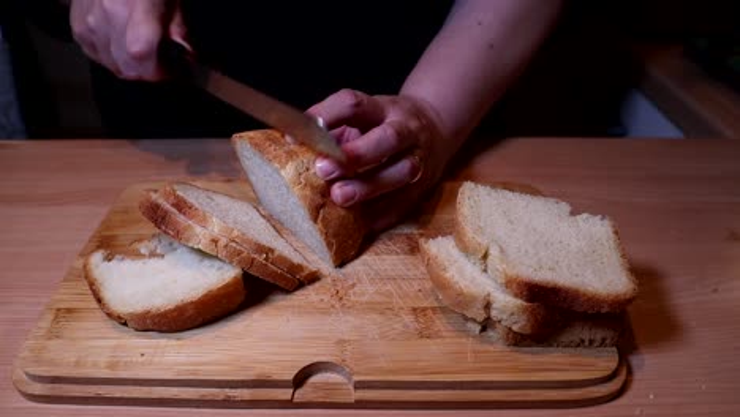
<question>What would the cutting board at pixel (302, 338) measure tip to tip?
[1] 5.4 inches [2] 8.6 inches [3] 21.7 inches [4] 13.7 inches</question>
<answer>[4]</answer>
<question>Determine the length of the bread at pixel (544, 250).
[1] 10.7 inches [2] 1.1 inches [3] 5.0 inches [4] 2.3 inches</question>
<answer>[3]</answer>
